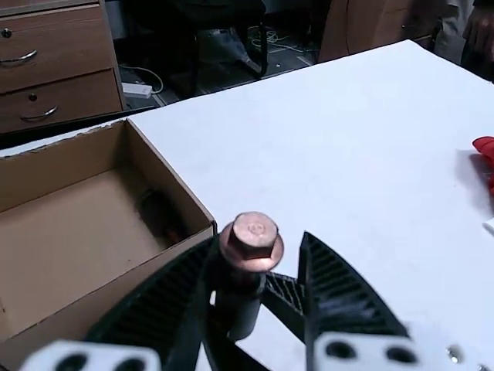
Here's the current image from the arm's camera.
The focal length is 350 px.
Judging from the image, how far is the copper-coloured bolt seen at (251, 243) from the cardboard box seen at (78, 243)? 9 in
Which object has the greater depth, the copper-coloured bolt seen at (251, 243) or the cardboard box seen at (78, 243)? the cardboard box
